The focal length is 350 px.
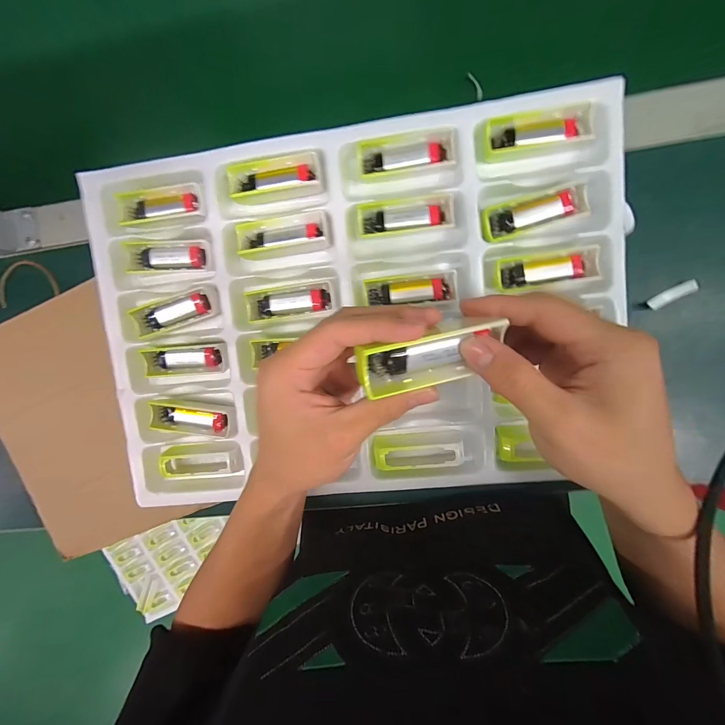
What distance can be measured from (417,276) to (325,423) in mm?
171

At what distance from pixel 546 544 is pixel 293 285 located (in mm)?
288

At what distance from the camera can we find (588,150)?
28.2cm

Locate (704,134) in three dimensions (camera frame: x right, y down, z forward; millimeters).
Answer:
(283, -188, 291)

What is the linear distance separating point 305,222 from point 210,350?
0.147 meters

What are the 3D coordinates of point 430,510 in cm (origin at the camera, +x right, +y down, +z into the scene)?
(6.2, 13.5, 32.1)

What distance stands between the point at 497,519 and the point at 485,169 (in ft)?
1.004

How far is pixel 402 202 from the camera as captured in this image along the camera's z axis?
302mm

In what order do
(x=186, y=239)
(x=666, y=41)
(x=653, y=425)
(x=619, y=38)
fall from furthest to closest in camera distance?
(x=619, y=38) > (x=666, y=41) > (x=186, y=239) > (x=653, y=425)

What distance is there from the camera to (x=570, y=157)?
0.290m

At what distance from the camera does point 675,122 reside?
11.82 inches

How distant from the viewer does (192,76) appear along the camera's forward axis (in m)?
0.818

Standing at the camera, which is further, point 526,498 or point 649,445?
point 526,498

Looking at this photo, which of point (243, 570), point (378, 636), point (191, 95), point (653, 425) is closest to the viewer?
point (653, 425)

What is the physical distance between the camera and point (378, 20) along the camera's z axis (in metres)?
0.851

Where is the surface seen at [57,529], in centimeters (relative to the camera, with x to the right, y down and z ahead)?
(-33.4, 18.3, 38.5)

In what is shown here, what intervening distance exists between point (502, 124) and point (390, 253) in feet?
0.438

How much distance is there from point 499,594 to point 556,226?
11.12 inches

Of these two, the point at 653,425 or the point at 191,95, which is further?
the point at 191,95

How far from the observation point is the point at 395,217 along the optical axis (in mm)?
302

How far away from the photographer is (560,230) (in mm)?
296

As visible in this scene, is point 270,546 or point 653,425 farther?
point 270,546

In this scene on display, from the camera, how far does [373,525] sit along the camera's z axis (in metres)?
0.315
